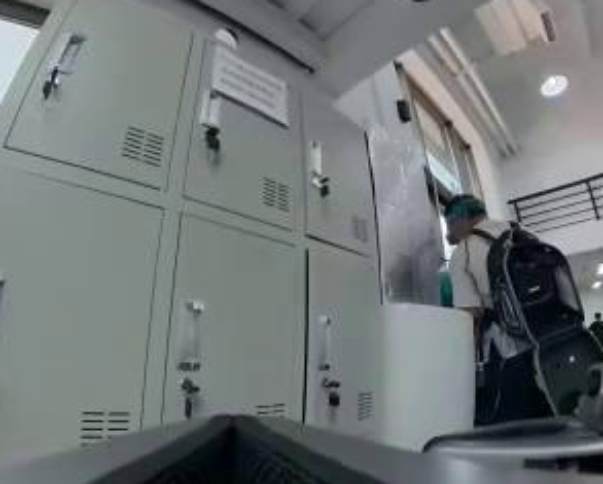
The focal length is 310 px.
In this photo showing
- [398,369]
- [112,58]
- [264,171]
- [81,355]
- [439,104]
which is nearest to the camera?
[81,355]

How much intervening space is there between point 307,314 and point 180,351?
0.29 meters

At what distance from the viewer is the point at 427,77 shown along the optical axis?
4560mm

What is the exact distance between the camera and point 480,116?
221.04 inches

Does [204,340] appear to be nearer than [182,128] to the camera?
Yes

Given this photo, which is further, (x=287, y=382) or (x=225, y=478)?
(x=287, y=382)

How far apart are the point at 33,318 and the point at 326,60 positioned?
6.447 feet

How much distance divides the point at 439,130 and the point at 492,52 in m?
1.57

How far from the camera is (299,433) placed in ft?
0.30

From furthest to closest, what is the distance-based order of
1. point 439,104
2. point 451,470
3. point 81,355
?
point 439,104 → point 81,355 → point 451,470

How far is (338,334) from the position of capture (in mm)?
699

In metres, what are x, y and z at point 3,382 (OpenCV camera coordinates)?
(-0.357, 0.170, 0.248)

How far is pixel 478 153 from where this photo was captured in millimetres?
6205

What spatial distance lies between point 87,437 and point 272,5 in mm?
2048

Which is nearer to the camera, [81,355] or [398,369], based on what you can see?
[81,355]

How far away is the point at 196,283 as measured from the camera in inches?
18.93

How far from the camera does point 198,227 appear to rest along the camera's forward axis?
0.51 meters

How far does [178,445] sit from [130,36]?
2.304 feet

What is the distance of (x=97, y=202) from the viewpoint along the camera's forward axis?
15.53 inches

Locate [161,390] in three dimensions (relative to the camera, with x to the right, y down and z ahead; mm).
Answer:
(-200, 219, 394)

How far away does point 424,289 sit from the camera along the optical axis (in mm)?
1130

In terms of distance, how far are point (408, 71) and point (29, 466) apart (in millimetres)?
5361

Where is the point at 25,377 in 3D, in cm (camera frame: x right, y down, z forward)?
(-33.6, 16.9, 26.9)
